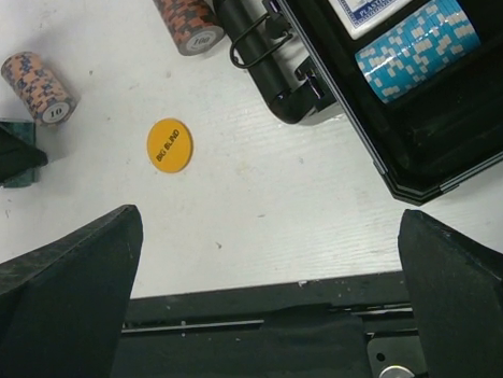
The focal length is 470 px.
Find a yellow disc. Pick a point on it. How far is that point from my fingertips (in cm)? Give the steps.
Where the fingertips would meet: pixel (268, 213), depth: about 14.9 cm
Yellow disc: pixel (169, 145), depth: about 41.5 cm
Ahead = object depth - fingertip depth = 41.5 - 14.9 = 26.6 cm
Right of the fingertips: about -9.4 cm
Down from the fingertips: about -2.7 cm
Straight-line distance = sqrt(ahead^2 + right^2 + down^2) = sqrt(26.6^2 + (-9.4)^2 + (-2.7)^2) = 28.3 cm
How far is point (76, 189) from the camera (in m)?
0.470
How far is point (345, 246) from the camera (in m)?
0.354
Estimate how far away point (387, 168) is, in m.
0.287
